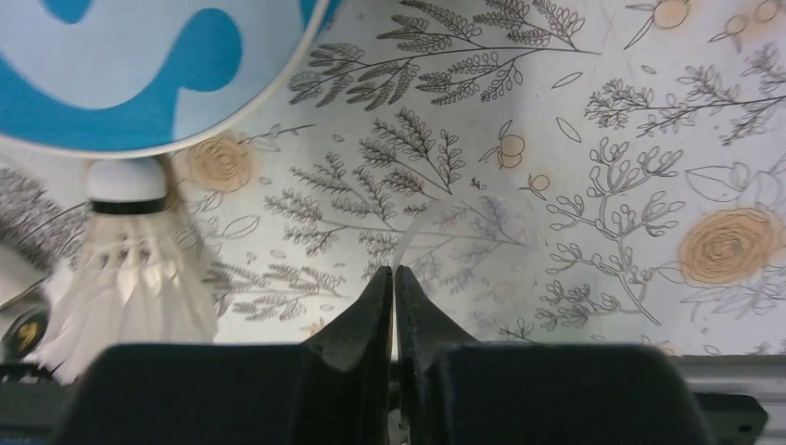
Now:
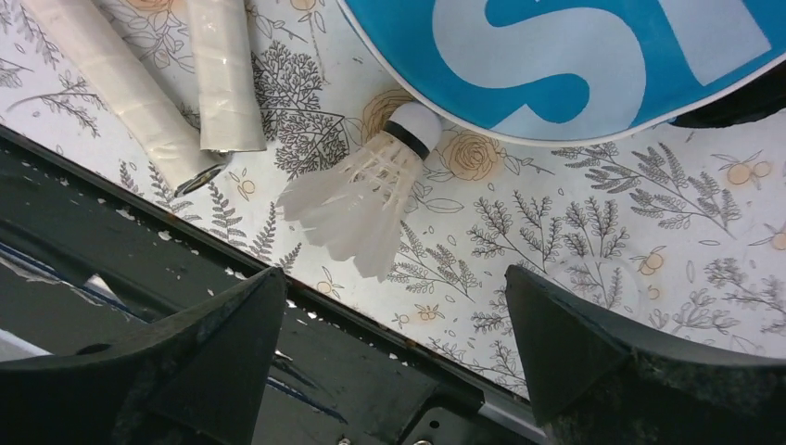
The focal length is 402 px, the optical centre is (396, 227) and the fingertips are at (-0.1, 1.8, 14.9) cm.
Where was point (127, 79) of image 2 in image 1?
out of view
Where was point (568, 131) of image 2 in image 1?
[251, 80]
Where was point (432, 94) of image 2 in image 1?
[91, 142]
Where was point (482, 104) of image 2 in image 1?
[141, 119]
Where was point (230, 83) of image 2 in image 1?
out of view
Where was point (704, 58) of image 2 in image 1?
out of view
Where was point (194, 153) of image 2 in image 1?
out of view
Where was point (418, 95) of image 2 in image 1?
[81, 152]
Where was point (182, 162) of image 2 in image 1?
out of view
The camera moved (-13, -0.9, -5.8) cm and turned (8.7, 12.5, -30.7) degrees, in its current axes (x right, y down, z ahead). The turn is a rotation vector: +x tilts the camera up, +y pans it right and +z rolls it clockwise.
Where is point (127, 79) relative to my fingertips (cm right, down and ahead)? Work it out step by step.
Match in image 1: out of view, so can't triangulate
Estimated depth ≈ 19.3 cm
Right of the camera ≈ -13.1 cm
Down from the camera ≈ -7.2 cm
From the fingertips = (right, down, depth) - fingertips = (-13.1, -7.2, 19.3) - (-0.1, 1.8, 14.9) = (-13.0, -9.0, 4.4) cm
Is that point where the fingertips would close? no
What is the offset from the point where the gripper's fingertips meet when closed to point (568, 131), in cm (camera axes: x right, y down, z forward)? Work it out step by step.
Match in image 1: (251, 80)
Lens distortion: small
With the camera's turn undone = (251, 80) rotated by (-8.7, -12.5, 30.7) degrees = (245, 58)
Disparity in x = 245 - 568 = -323 px
Pixels from centre = 245 - 396 = -151 px
Depth = (focal length * move right - pixels from centre * move ahead) / disparity = (402 * (-13) - (-151) * (-5.8)) / (-323) = (-5226 - 875.8) / (-323) = -6101.8 / (-323) = 18.9 cm
Right of the camera = (x - centre x) * depth / focal length = (568 - 396) * 18.9 / 402 = 8.1 cm
Down from the camera = (y - centre y) * depth / focal length = (131 - 227) * 18.9 / 402 = -4.5 cm
From the fingertips = (right, down, depth) - fingertips = (8.1, -4.5, 18.9) - (-0.1, 1.8, 14.9) = (8.2, -6.3, 4.0) cm
Is that point where the fingertips would close? no
